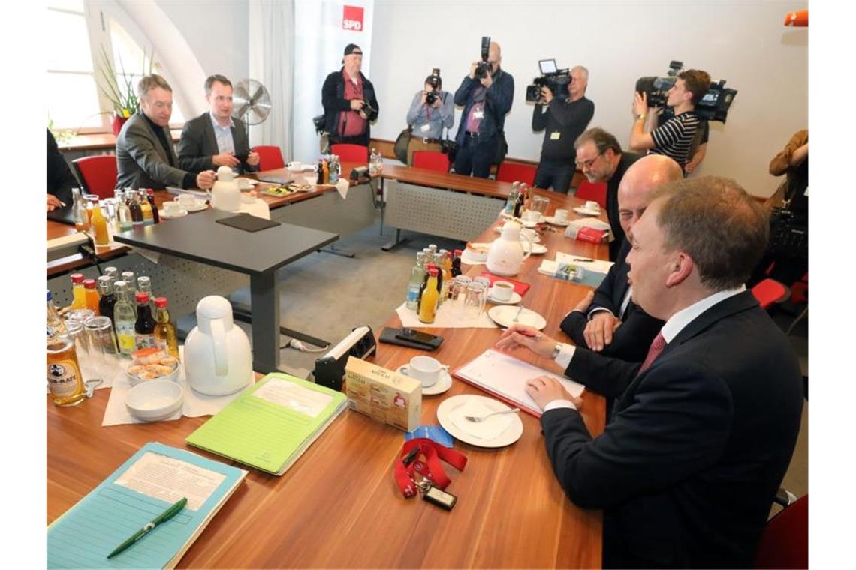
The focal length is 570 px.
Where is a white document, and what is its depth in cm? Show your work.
Position in the image: (509, 378)
Endpoints: (458, 369), (581, 393)
Size in pixels = √((581 - 458)² + (393 - 369)²) = 125 px
True size ≈ 27.2 cm
Distance from the camera = focal length × true size / size in pixels = 570 × 27.2 / 125 = 124.0 cm
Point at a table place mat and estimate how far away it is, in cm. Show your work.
Position in the image: (444, 318)
Endpoints: (396, 312), (495, 323)
Size in pixels = √((495 - 396)² + (323 - 312)²) = 100 px
True size ≈ 26.3 cm
Distance from the camera = focal length × true size / size in pixels = 570 × 26.3 / 100 = 149.9 cm
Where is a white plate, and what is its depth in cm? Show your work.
Position in the image: (472, 439)
Endpoints: (436, 409), (522, 434)
Size in pixels = √((522 - 436)² + (434 - 409)²) = 90 px
True size ≈ 16.8 cm
Distance from the camera = focal length × true size / size in pixels = 570 × 16.8 / 90 = 106.4 cm
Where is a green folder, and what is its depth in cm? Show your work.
Position in the image: (270, 422)
Endpoints: (195, 446), (344, 397)
Size in pixels = √((344 - 195)² + (446 - 397)²) = 157 px
True size ≈ 28.4 cm
Distance from the camera = focal length × true size / size in pixels = 570 × 28.4 / 157 = 103.1 cm
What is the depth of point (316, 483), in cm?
92.5
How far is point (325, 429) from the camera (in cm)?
103.7
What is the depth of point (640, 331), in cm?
130.2
